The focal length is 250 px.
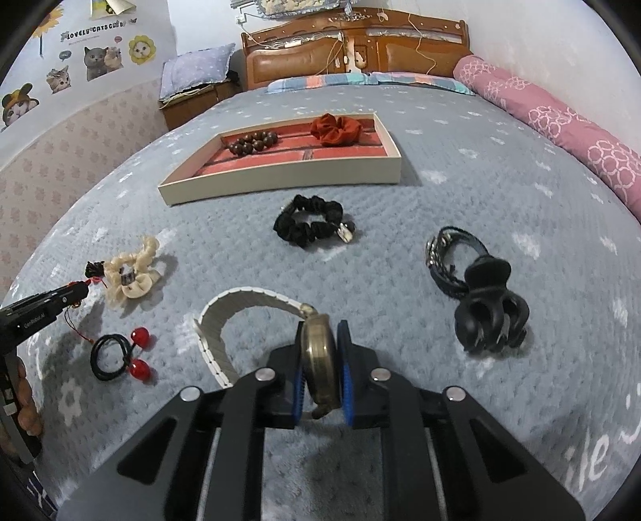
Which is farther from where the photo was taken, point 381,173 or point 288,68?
point 288,68

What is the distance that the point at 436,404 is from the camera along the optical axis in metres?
0.062

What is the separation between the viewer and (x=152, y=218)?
0.293 meters

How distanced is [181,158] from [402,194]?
1.633ft

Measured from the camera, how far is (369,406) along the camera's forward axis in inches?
2.52

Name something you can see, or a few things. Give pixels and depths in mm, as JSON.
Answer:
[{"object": "watch", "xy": [319, 357], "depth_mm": 83}]

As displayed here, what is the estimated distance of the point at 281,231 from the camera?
8.25 inches

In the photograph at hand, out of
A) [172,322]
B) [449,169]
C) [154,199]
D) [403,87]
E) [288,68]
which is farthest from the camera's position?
[288,68]

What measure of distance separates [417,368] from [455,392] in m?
0.069

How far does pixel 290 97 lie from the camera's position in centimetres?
96.1

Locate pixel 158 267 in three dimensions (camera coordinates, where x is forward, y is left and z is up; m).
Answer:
(0.217, 0.170, -0.004)

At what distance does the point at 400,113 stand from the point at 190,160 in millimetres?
530

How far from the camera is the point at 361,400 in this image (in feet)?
0.218

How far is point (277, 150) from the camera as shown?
1.279ft

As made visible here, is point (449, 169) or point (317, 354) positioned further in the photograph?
point (449, 169)

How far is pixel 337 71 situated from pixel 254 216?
1.760 m

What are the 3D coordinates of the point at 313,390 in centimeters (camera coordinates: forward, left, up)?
(8.4, 0.3, -4.8)

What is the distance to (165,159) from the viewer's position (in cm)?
50.7
